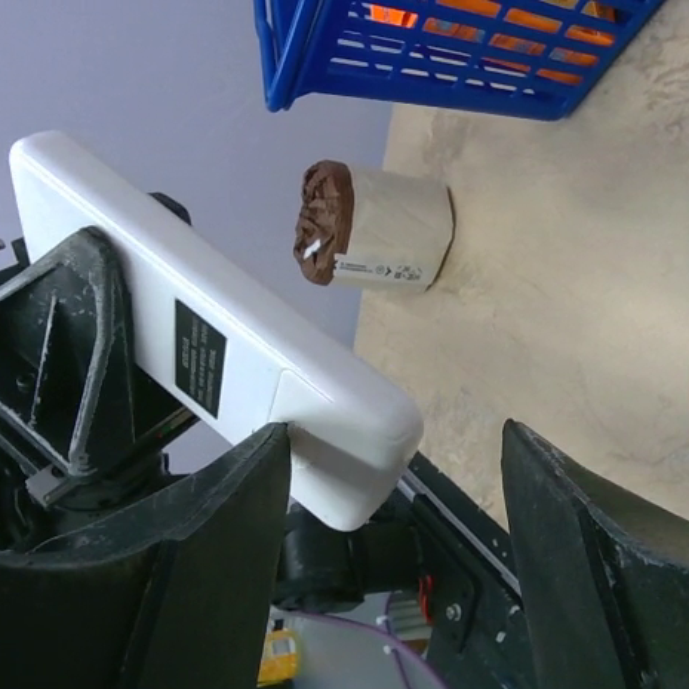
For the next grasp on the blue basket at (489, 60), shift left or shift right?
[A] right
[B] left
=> [A] right
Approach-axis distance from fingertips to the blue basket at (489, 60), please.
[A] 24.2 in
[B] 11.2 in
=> [B] 11.2 in
